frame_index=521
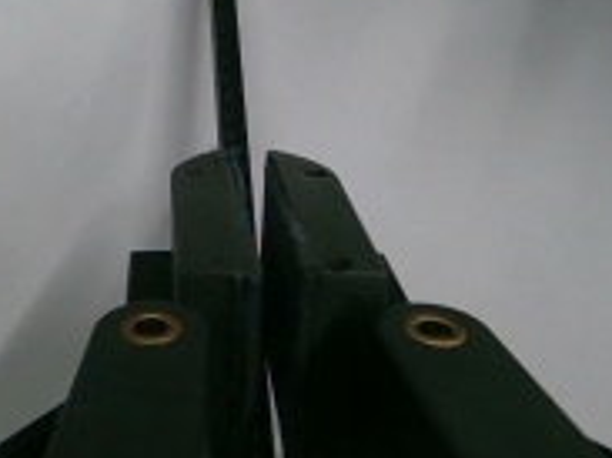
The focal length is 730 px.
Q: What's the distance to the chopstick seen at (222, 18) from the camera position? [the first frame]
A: Somewhere near 0.158 m.
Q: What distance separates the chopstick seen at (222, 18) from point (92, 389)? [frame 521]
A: Best guess: 0.114 m.
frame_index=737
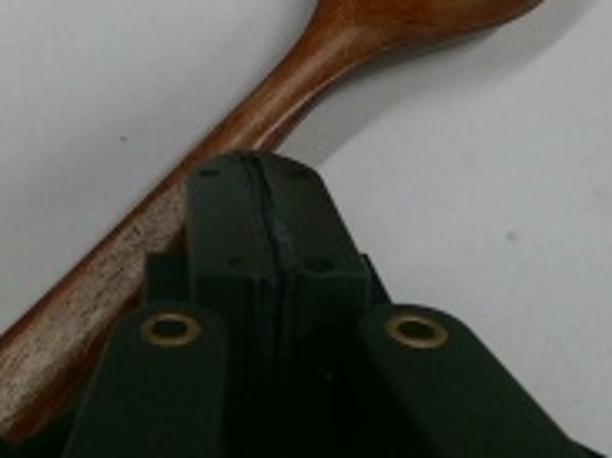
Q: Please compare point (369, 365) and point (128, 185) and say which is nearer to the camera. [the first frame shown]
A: That would be point (369, 365).
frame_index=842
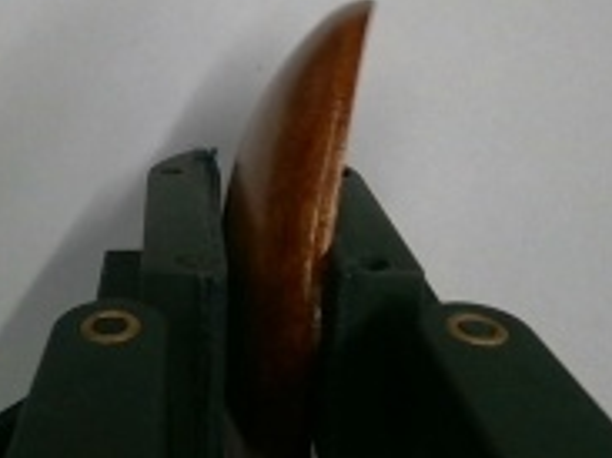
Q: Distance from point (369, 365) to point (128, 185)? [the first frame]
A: Around 0.078 m.
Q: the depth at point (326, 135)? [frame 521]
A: Close to 0.158 m.
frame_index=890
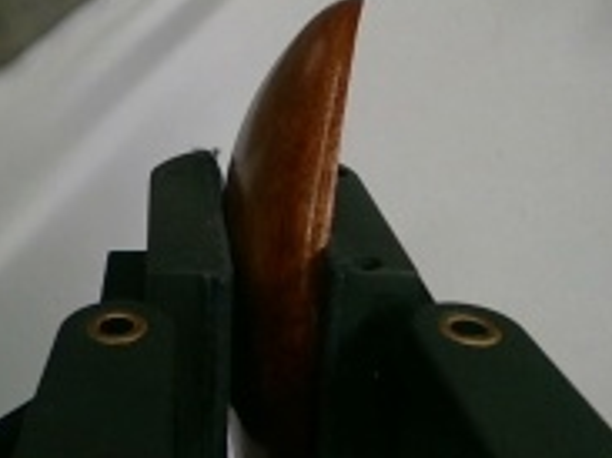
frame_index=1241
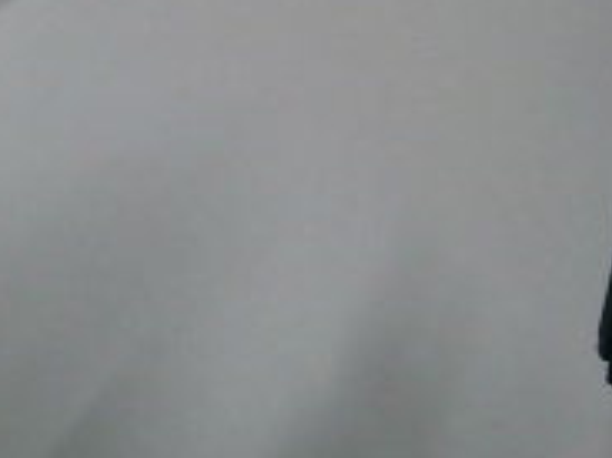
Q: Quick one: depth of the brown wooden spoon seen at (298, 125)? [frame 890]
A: About 0.086 m.
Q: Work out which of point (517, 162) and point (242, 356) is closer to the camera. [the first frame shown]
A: The nearer one is point (242, 356).
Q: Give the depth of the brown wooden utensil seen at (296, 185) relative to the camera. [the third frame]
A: The depth is 0.082 m.
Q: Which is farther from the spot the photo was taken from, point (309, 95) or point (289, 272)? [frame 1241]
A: Point (309, 95) is the farther one.
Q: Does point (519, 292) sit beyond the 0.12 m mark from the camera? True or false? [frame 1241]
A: True
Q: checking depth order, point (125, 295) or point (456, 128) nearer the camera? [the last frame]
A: point (125, 295)
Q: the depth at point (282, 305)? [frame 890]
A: 0.082 m from the camera.
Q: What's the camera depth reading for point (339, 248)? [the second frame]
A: Point (339, 248) sits about 0.081 m away.
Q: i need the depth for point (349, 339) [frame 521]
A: Approximately 0.079 m.
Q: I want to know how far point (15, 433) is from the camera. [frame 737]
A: Its depth is about 0.084 m.
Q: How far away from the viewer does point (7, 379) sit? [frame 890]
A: That's 0.156 m.
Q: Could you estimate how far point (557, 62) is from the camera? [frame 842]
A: Maybe 0.143 m.
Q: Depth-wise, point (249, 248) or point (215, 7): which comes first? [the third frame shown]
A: Point (249, 248) sits closer.
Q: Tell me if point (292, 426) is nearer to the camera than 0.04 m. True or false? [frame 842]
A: False
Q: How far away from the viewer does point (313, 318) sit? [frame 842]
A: Around 0.080 m.
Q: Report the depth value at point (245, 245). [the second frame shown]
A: I'd say 0.080 m.
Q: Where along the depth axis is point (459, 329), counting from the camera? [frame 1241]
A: About 0.160 m.
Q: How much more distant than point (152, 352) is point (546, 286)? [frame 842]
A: Around 0.061 m, I think.
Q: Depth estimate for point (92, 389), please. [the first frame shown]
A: The camera is 0.061 m from point (92, 389).
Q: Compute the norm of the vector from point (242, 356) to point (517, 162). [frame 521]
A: Straight line: 0.107 m.
